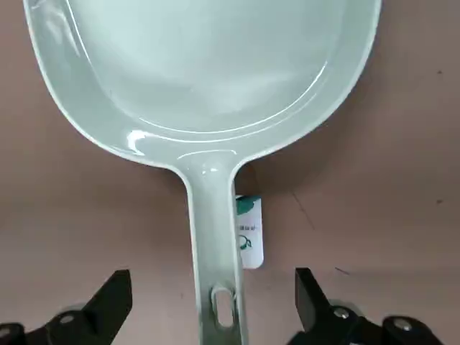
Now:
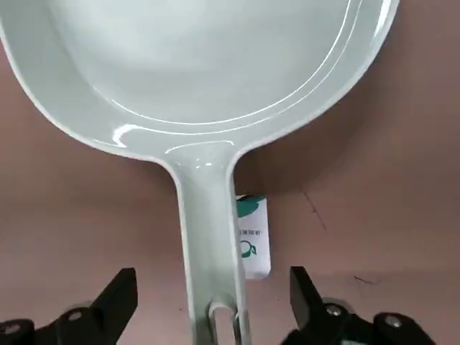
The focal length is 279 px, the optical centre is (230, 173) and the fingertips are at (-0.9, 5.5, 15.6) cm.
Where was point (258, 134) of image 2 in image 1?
[257, 145]
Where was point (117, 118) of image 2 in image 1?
[133, 126]
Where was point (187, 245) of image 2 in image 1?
[196, 244]
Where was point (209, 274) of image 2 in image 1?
[213, 270]
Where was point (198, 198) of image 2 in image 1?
[204, 201]
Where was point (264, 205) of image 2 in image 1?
[258, 204]
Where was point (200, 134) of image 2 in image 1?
[205, 142]
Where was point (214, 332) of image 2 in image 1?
[215, 312]
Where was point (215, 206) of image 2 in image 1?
[219, 207]
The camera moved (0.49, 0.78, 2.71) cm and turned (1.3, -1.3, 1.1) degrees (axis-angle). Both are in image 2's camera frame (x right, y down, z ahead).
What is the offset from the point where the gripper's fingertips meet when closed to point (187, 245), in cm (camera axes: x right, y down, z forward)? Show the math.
Same point in image 1: (196, 244)
Lens distortion: small, but the parallax is too slight for a reliable depth
Depth by eye ≈ 14.3 cm
Right of the camera = (x - centre x) × depth / focal length = (187 - 230) × 14.3 / 279 = -2.2 cm
Down from the camera = (y - centre y) × depth / focal length = (245 - 173) × 14.3 / 279 = 3.7 cm
From the fingertips = (right, down, depth) - fingertips = (-2.2, 3.7, 14.3) - (-0.9, 5.5, 15.6) = (-1.3, -1.8, -1.3) cm
If I closed now, would that point be between the fingertips? no
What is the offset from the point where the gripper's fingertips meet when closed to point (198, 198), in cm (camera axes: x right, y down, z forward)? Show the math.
Same point in image 1: (204, 201)
Lens distortion: small
With the camera's turn undone = (204, 201) rotated by (-1.3, 1.3, -1.1) degrees = (211, 208)
Disparity in x = 211 - 198 = 13 px
Pixels from centre = 211 - 230 = -19 px
Depth = (focal length × move right - pixels from centre × move ahead) / disparity = (279 × 0.49 - (-19) × 2.71) / 13 = (136.71 - (-51.49)) / 13 = 188.2 / 13 = 14.5 cm
Right of the camera = (x - centre x) × depth / focal length = (198 - 230) × 14.5 / 279 = -1.7 cm
Down from the camera = (y - centre y) × depth / focal length = (198 - 173) × 14.5 / 279 = 1.3 cm
From the fingertips = (right, down, depth) - fingertips = (-1.7, 1.3, 14.5) - (-0.9, 5.5, 15.6) = (-0.8, -4.2, -1.1) cm
If I closed now, would that point be between the fingertips? no
